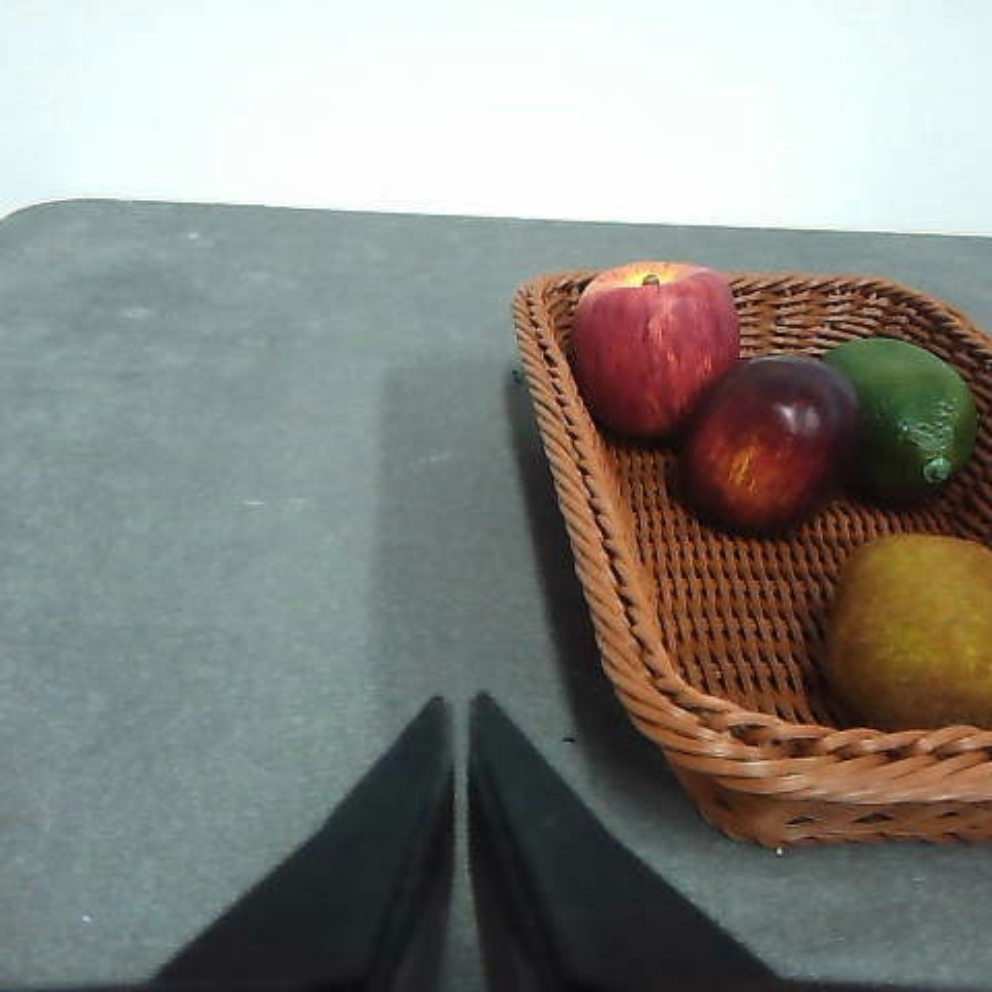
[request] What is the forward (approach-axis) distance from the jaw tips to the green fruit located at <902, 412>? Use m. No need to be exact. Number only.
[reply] 0.23
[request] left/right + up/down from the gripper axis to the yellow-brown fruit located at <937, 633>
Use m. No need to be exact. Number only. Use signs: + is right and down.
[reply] (+0.12, +0.05)
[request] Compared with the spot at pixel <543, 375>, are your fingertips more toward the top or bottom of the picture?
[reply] bottom
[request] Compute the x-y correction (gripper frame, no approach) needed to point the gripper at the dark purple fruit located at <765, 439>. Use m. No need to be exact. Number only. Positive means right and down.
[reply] (+0.10, +0.02)
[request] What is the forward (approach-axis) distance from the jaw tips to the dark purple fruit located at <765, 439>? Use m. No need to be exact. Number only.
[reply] 0.20
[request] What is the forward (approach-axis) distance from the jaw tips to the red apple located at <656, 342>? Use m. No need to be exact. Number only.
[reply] 0.26
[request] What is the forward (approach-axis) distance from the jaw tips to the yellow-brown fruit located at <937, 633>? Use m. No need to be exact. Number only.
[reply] 0.11
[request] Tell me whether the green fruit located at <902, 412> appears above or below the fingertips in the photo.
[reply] above
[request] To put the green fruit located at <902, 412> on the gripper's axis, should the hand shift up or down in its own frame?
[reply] down
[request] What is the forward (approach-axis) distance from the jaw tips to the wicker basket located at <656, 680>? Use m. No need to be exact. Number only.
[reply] 0.08
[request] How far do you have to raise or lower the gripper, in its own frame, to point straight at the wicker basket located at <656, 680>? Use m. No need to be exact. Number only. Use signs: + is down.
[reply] +0.04
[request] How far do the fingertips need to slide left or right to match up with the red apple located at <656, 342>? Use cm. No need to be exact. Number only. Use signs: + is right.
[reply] +7
